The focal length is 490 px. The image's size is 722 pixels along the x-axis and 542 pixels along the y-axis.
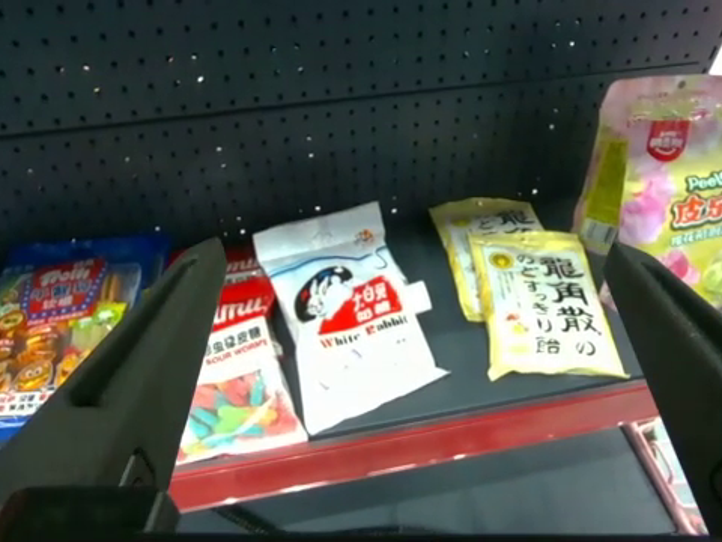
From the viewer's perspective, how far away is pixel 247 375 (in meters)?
0.455

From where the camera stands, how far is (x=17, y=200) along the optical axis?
0.554 meters

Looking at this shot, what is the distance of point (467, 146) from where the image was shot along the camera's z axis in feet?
1.977

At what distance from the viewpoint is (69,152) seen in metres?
0.530

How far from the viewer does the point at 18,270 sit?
562mm

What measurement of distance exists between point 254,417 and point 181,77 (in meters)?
0.340

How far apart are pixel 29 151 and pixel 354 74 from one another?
1.133 ft

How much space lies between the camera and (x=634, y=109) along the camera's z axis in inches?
18.75

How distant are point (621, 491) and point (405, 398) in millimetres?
546

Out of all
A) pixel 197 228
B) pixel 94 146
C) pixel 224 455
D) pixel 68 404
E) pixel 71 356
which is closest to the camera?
pixel 68 404

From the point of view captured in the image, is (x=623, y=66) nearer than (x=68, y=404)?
No

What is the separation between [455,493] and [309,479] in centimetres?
42.5

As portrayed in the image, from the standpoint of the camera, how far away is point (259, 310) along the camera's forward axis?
1.560 ft

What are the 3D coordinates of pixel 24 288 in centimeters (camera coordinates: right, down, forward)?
(-36.0, 1.9, 54.1)

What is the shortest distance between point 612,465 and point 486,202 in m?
0.514

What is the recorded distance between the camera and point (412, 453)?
18.05 inches

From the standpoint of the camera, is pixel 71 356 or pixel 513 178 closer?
pixel 71 356

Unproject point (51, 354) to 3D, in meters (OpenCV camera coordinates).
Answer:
(-0.295, 0.080, 0.482)

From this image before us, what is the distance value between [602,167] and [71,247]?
59.8 centimetres

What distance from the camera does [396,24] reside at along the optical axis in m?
0.500

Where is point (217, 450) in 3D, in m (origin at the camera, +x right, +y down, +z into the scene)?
(-0.124, 0.157, 0.430)

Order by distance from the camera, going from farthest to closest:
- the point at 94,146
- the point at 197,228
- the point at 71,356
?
the point at 197,228 > the point at 94,146 > the point at 71,356

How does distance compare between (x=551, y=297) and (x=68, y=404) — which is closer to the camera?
(x=68, y=404)
